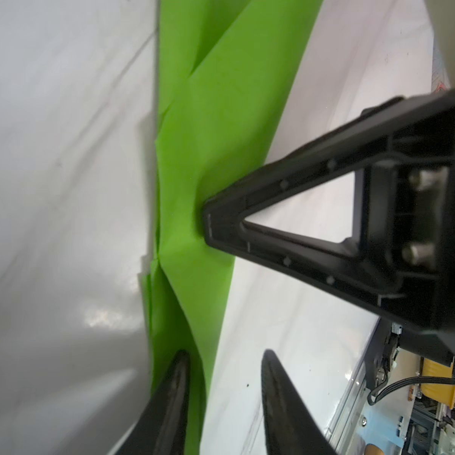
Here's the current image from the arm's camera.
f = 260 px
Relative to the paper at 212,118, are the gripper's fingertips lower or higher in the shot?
lower
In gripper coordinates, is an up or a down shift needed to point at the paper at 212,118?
up
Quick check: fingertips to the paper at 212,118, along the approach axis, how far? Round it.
4cm
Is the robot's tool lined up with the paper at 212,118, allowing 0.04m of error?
no
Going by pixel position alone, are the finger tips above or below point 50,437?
above
